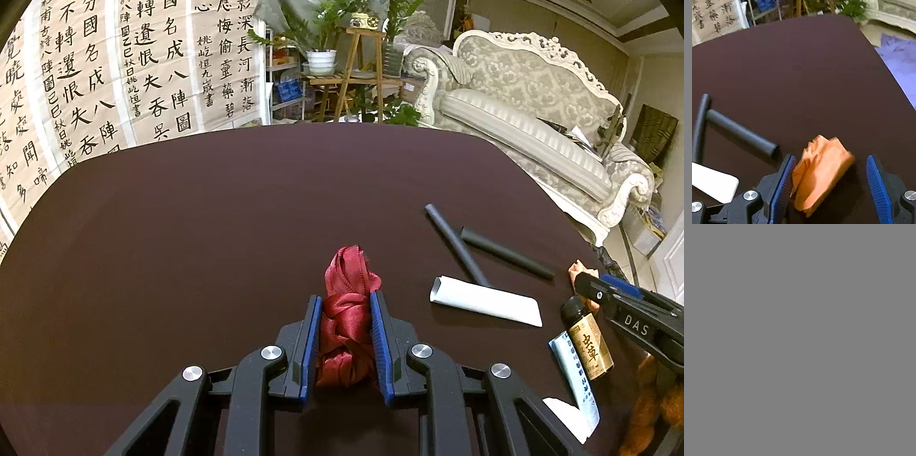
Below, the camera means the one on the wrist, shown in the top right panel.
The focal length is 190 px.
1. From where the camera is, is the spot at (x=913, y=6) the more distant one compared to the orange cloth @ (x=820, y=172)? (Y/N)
Y.
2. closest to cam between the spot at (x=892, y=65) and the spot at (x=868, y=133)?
The spot at (x=868, y=133).
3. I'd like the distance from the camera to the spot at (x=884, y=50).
126.7 cm.
